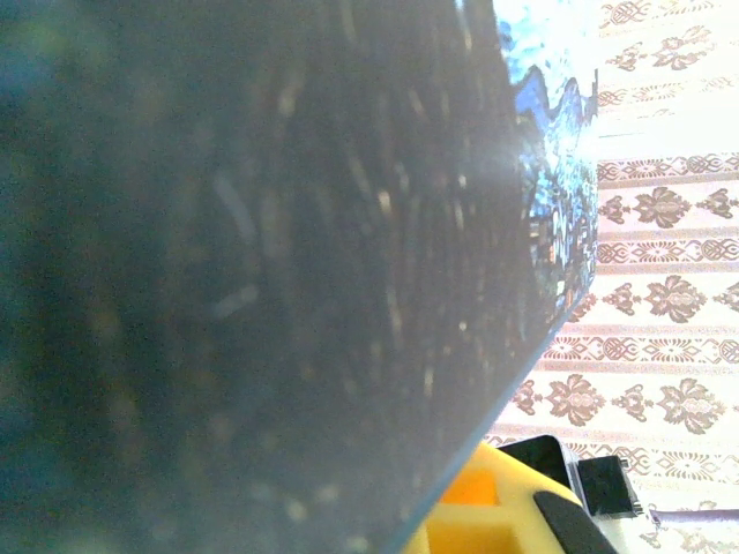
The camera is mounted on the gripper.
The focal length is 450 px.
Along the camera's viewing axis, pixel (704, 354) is 0.571 m out.
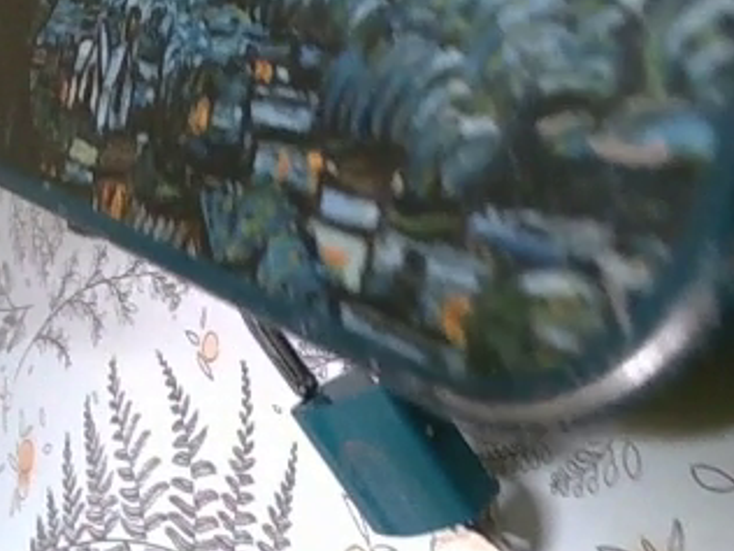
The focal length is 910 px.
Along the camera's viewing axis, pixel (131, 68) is 0.093 m out.
